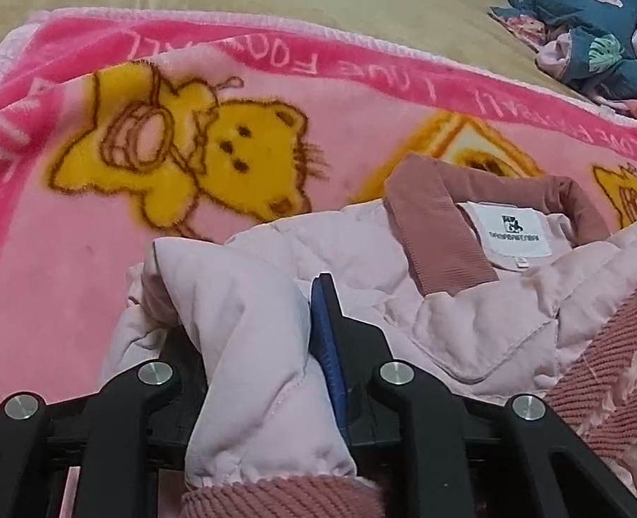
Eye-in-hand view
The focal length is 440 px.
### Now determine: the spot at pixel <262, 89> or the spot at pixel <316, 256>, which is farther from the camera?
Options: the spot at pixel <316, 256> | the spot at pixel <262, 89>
the spot at pixel <262, 89>

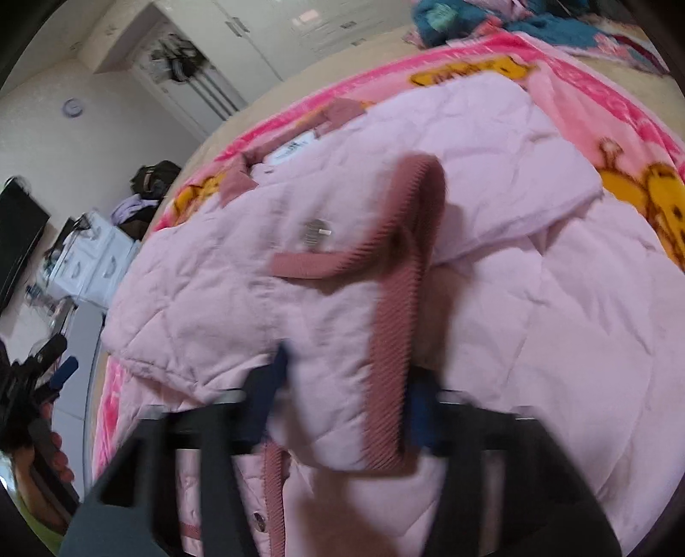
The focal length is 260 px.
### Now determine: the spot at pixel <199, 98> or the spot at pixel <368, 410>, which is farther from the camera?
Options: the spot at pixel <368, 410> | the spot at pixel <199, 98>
the spot at pixel <199, 98>

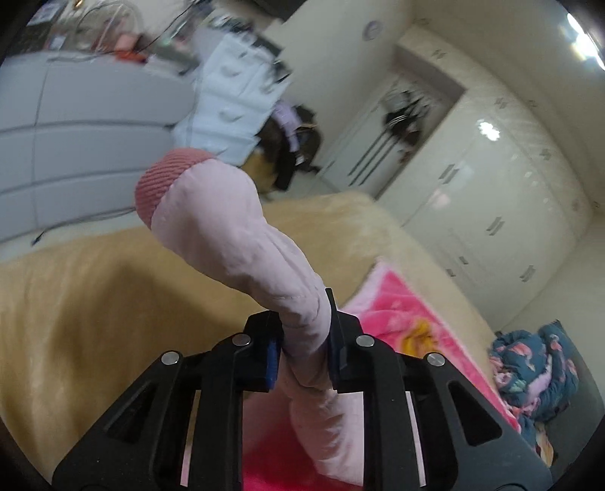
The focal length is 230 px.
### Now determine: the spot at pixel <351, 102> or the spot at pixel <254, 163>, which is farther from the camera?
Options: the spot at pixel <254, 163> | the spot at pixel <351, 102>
the spot at pixel <351, 102>

